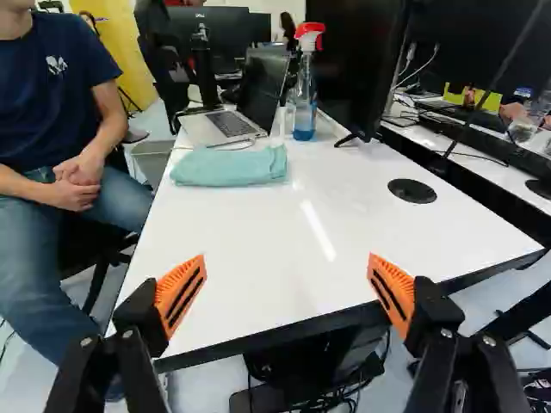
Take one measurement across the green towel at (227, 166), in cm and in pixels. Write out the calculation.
Physical size ≈ 23.7 cm
Opposite edges: (173, 168), (285, 165)
Size in the image = √((285 - 173)² + (168 - 165)²) = 112 px
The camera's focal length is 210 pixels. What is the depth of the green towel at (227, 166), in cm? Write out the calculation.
Depth = focal length × physical size / size in the image = 210 × 23.7 / 112 = 44.4 cm
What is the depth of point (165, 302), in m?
0.122
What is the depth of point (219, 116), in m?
0.747
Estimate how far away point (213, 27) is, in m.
1.639
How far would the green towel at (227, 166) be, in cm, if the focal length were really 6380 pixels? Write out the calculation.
Depth = focal length × physical size / size in the image = 6380 × 23.7 / 112 = 1350.1 cm
